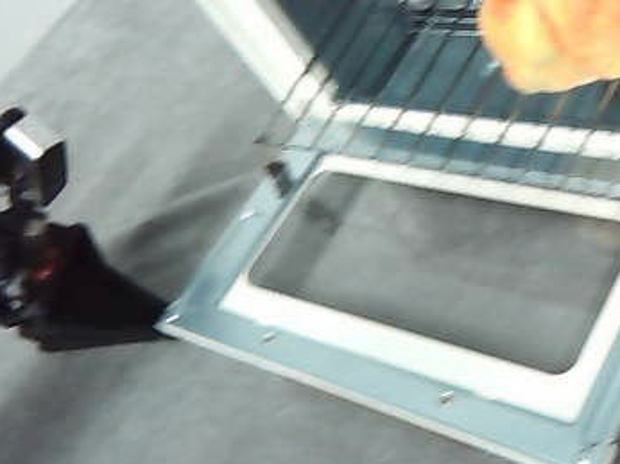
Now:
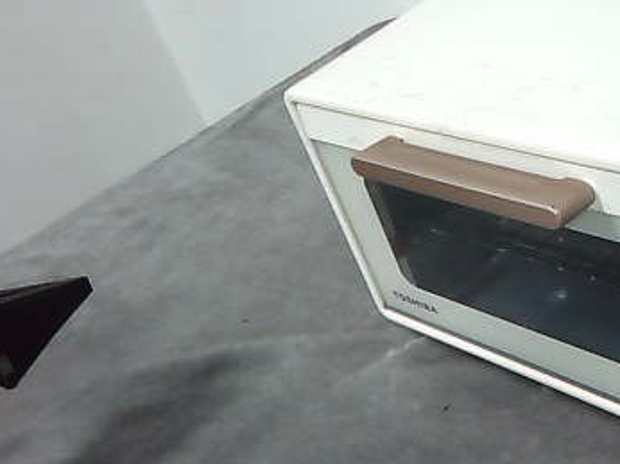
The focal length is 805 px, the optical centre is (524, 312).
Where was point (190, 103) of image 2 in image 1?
out of view
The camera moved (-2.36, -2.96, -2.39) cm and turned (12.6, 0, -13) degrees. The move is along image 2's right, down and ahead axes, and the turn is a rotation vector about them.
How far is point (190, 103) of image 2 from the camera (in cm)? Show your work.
Match in image 1: out of view, so can't triangulate
Depth ~ 155.0 cm
